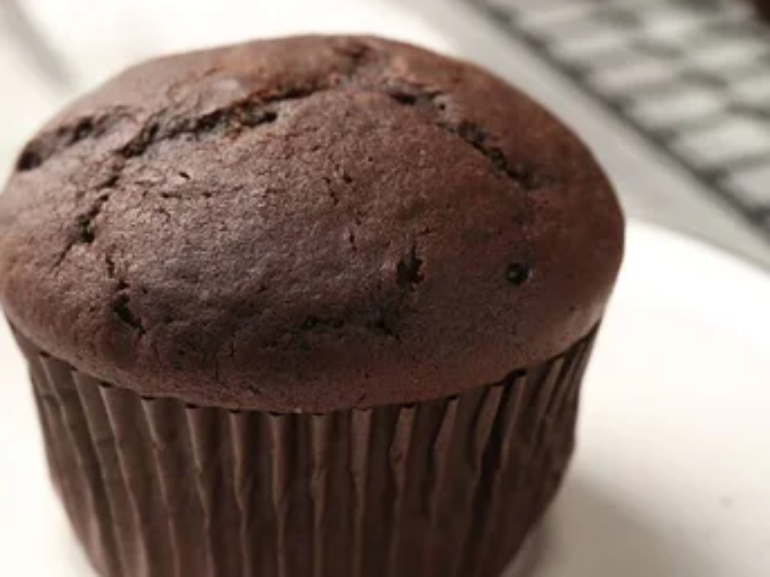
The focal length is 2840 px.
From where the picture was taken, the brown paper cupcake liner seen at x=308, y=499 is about 321 mm away.
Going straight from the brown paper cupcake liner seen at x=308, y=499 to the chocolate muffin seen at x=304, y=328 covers 25 mm.
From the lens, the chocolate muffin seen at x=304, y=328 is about 305 mm away.
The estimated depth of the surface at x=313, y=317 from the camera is 305 mm.
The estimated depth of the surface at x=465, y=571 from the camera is 329 mm.
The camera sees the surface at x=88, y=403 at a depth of 322 mm.
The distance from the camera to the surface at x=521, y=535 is 336 mm.
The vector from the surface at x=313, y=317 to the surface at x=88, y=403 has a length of 32 mm.
